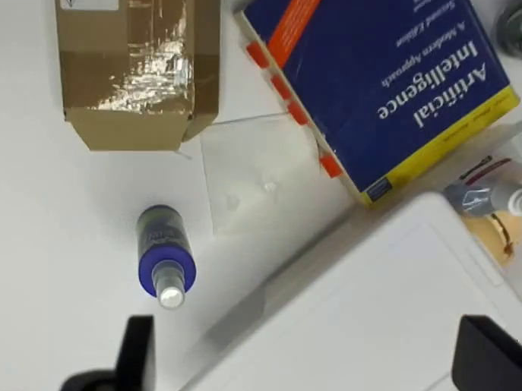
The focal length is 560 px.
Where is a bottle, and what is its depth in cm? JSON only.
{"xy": [168, 269], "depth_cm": 47.1}
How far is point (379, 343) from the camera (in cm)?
55.4
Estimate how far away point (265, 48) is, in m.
0.53
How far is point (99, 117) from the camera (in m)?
0.52
